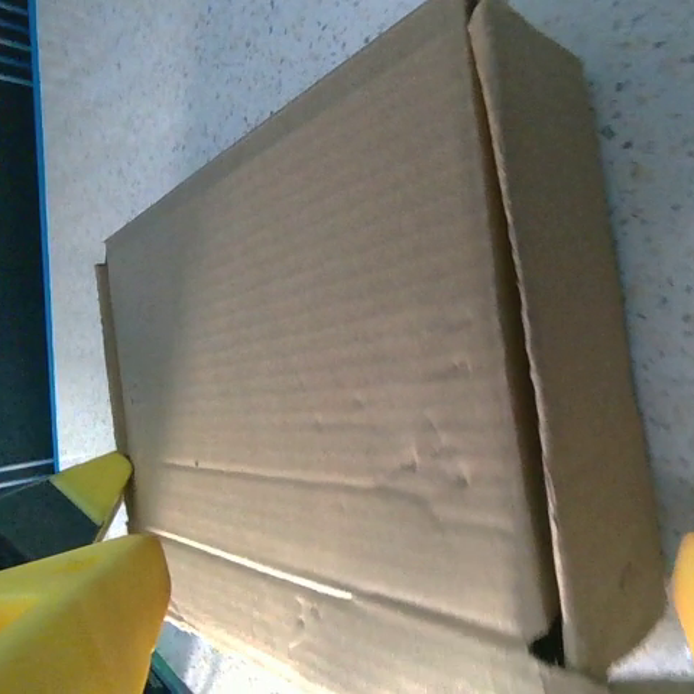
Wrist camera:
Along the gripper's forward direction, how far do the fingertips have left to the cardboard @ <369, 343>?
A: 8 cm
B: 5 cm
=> A
